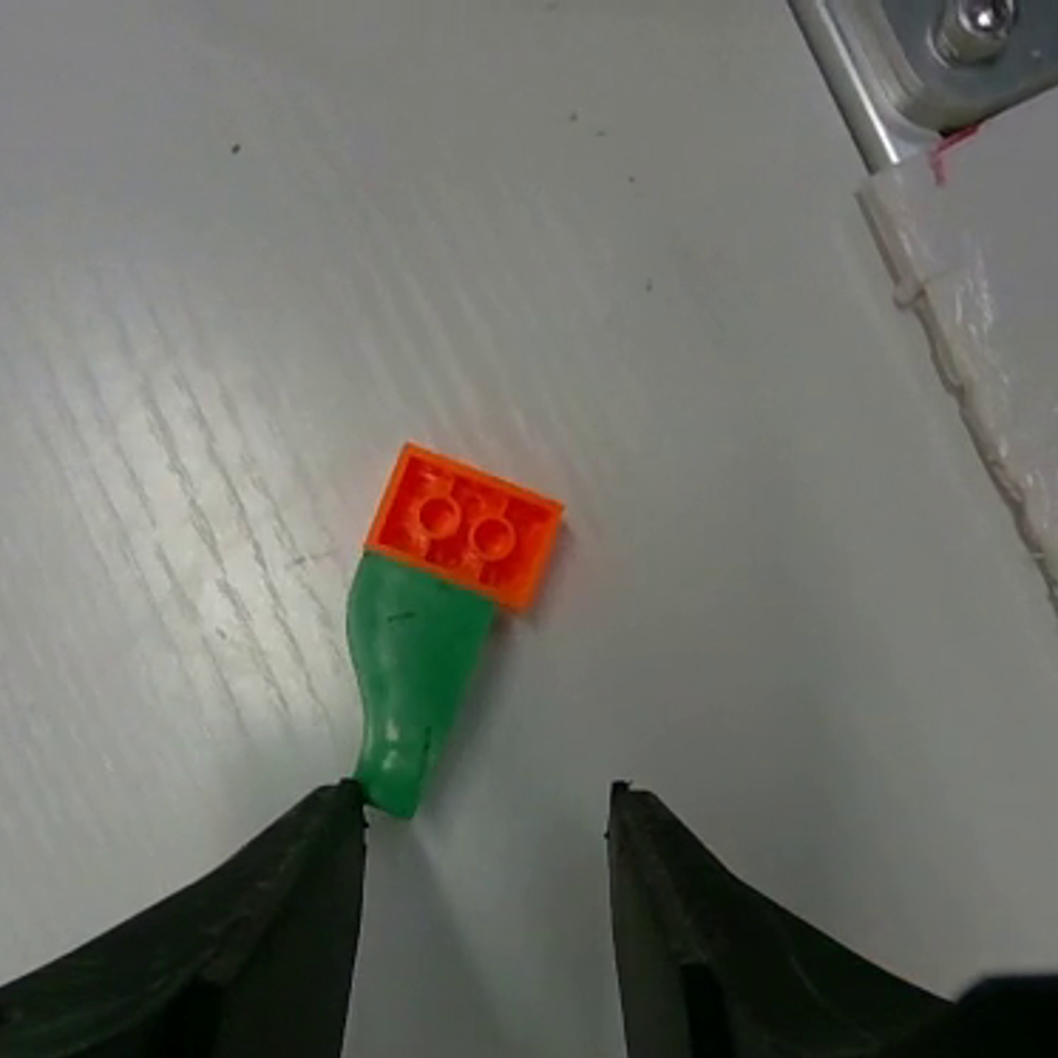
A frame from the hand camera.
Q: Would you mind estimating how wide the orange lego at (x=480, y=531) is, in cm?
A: 1.5 cm
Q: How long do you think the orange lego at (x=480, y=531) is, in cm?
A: 2.4 cm
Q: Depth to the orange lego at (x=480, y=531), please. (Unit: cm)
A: 15.7 cm
